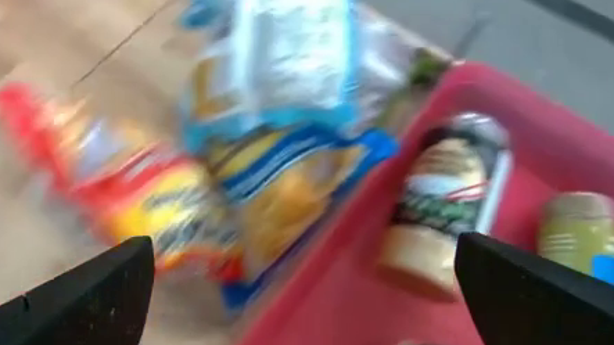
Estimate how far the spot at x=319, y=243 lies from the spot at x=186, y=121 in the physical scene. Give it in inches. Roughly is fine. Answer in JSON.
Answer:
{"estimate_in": 4}
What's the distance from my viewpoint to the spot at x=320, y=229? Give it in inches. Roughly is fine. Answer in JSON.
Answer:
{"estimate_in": 10}
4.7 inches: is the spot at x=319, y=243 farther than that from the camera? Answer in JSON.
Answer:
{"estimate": true}
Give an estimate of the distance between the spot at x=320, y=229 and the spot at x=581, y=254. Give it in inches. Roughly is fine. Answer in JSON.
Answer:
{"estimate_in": 6}
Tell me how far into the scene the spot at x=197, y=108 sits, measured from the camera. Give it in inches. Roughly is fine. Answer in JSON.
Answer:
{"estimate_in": 11}
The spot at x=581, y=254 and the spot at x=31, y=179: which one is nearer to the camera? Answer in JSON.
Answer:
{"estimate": "spot at x=581, y=254"}
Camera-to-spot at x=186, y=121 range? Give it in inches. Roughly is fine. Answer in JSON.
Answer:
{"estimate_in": 11}
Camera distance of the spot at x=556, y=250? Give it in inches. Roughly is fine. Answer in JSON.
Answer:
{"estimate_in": 11}
